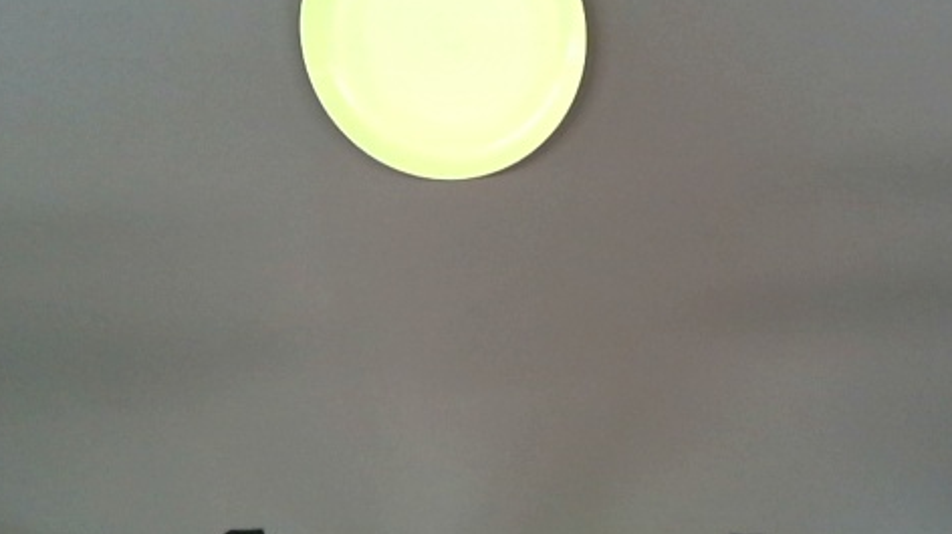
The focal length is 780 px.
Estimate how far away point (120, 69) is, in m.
0.53
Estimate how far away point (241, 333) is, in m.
0.59
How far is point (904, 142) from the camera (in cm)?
54.4
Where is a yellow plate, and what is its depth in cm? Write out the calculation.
Pixel: (442, 7)
Endpoints: (301, 31), (585, 31)
Span in pixels = 585 - 301 = 284 px
Physical span: about 18.5 cm
Depth = focal length * physical span / span in pixels = 780 * 18.5 / 284 = 50.8 cm
